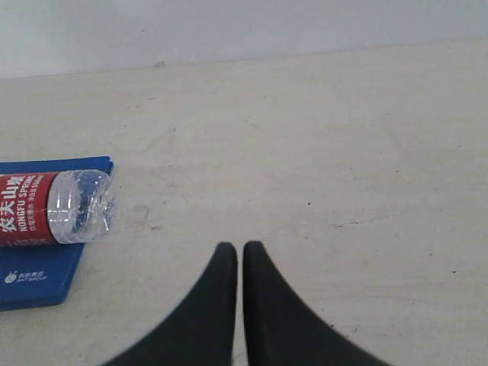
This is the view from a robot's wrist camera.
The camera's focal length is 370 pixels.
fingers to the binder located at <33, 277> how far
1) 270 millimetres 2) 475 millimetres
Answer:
1)
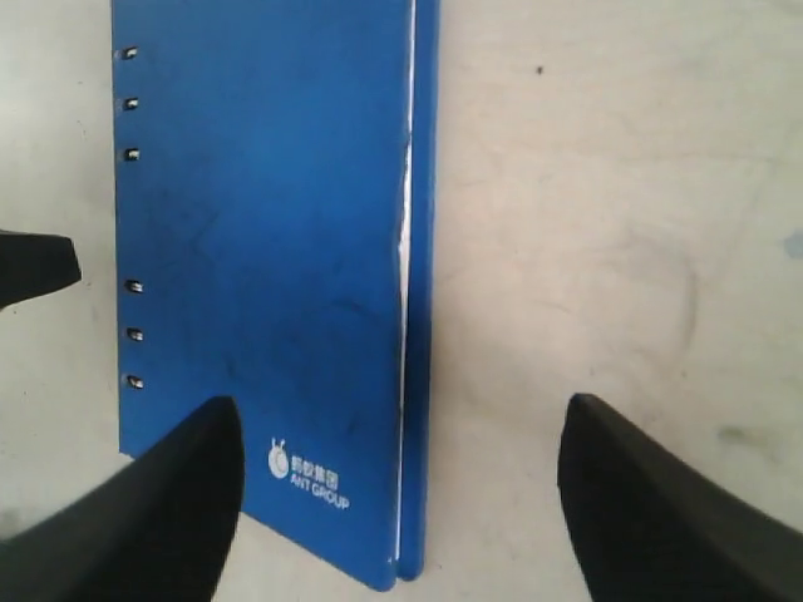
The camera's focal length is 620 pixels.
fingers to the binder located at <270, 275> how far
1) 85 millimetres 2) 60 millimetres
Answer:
1)
